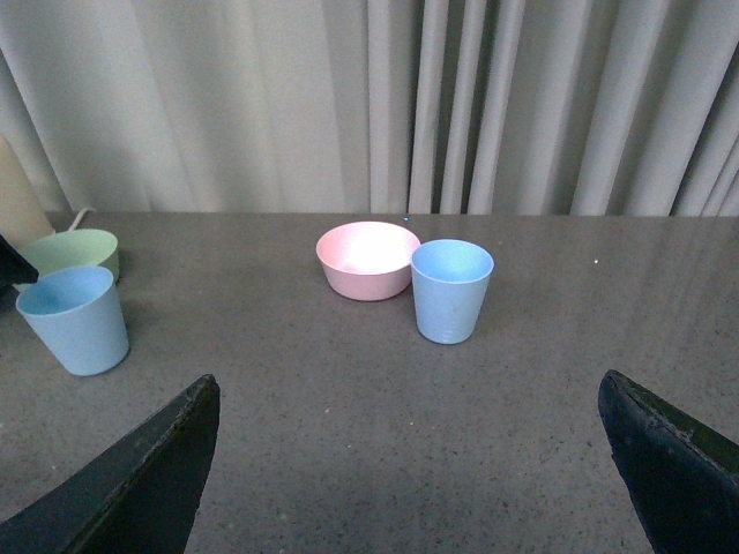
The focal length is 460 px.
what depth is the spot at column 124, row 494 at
Around 2.6 inches
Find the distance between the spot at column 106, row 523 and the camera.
Around 2.5 inches
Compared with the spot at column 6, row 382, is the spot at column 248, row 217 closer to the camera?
No
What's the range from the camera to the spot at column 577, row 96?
Around 24.4 inches
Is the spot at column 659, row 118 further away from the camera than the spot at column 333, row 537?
Yes
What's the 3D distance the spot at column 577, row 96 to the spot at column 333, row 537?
Around 24.1 inches
